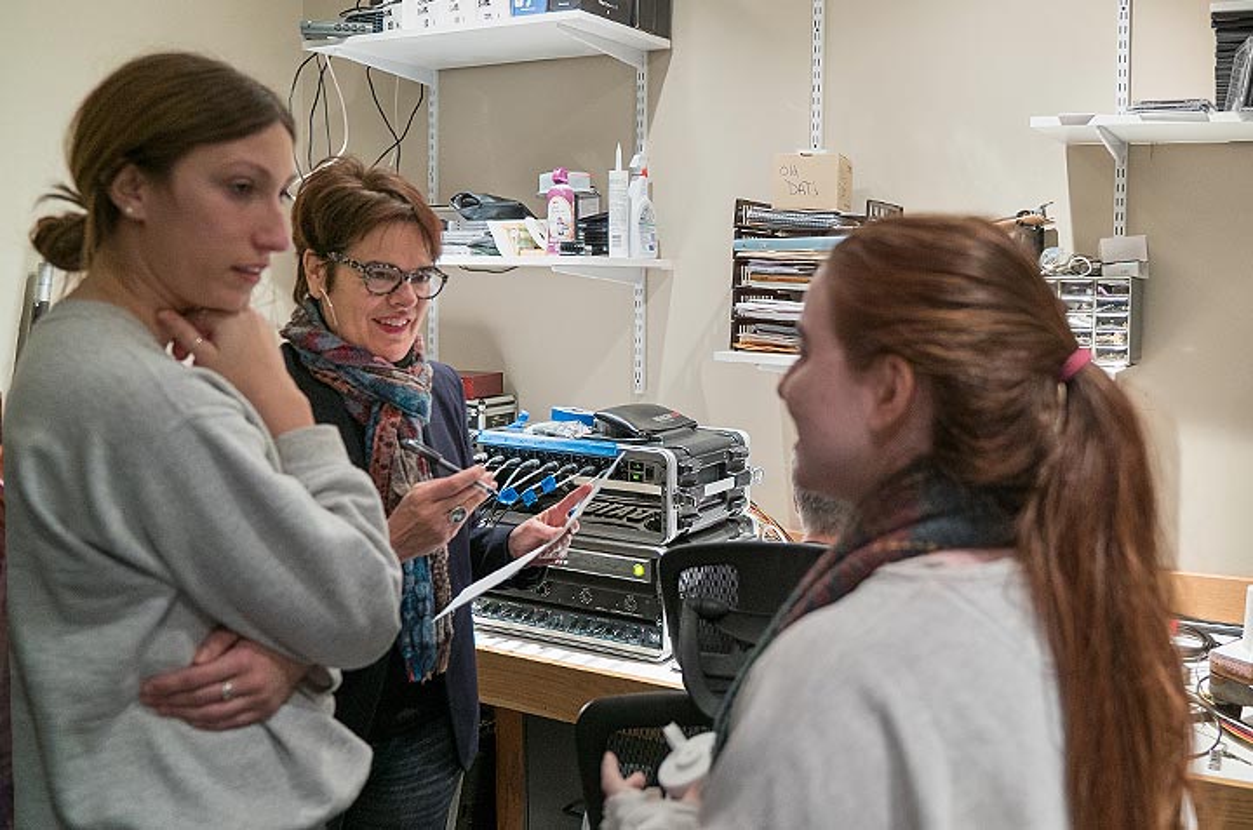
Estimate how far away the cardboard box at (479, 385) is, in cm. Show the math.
Endpoints: (462, 385), (504, 385)
Physical size ≈ 11.6 cm
Size in pixels = 504 - 462 = 42 px
Focal length ≈ 1180 px
Distance from the camera = focal length · physical size / size in pixels = 1180 · 11.6 / 42 = 325.9 cm
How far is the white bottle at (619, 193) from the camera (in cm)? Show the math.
Endpoints: (619, 142), (618, 258)
Physical size ≈ 28.6 cm
Size in pixels = √((619 - 618)² + (258 - 142)²) = 116 px
Distance from the camera = focal length · physical size / size in pixels = 1180 · 28.6 / 116 = 290.9 cm
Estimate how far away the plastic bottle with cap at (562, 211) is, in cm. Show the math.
Endpoints: (560, 168), (560, 253)
Physical size ≈ 21.4 cm
Size in pixels = 253 - 168 = 85 px
Distance from the camera = focal length · physical size / size in pixels = 1180 · 21.4 / 85 = 297.1 cm
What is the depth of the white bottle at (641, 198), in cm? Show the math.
Endpoints: (643, 150), (644, 259)
Physical size ≈ 27.1 cm
Size in pixels = √((644 - 643)² + (259 - 150)²) = 109 px
Distance from the camera = focal length · physical size / size in pixels = 1180 · 27.1 / 109 = 293.4 cm
